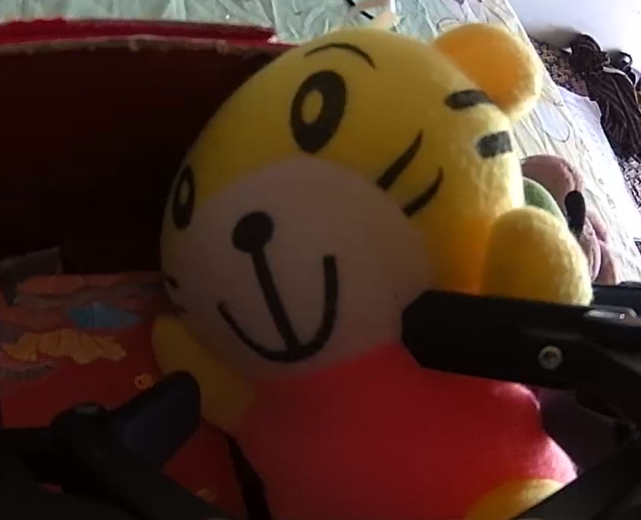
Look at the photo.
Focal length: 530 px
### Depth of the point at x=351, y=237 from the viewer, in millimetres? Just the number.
120

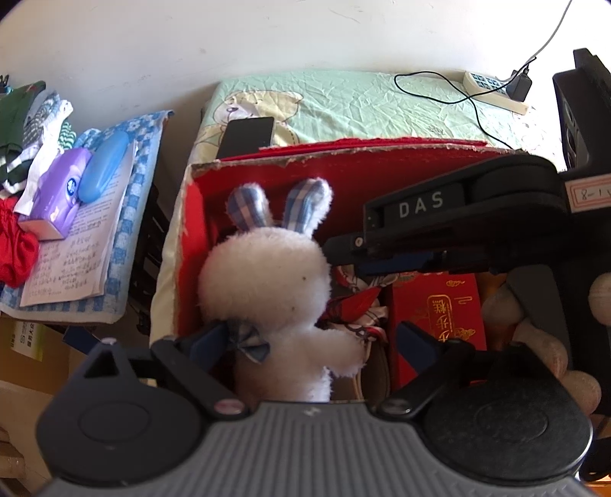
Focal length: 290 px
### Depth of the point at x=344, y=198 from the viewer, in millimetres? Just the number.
218

